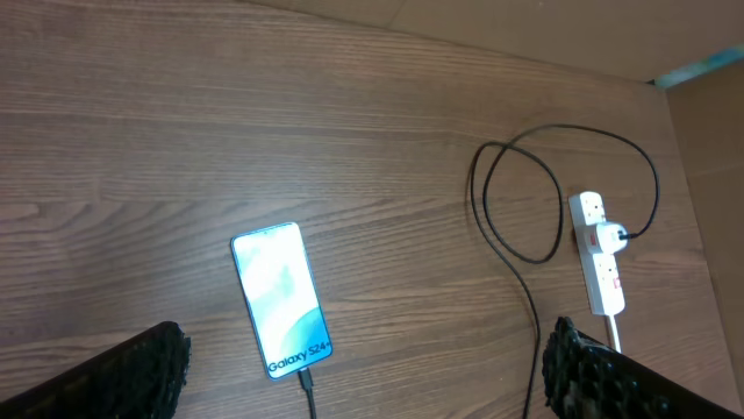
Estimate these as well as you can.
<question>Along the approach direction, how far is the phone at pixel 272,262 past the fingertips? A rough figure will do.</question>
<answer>11 inches.</answer>
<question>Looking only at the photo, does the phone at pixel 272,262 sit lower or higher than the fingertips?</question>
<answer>Higher.</answer>
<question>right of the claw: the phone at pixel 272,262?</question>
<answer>No.</answer>
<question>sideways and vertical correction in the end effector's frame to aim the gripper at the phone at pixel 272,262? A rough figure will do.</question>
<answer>Left by 4 inches, down by 6 inches.</answer>
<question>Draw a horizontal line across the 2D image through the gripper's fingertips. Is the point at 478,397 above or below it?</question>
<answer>Below.</answer>
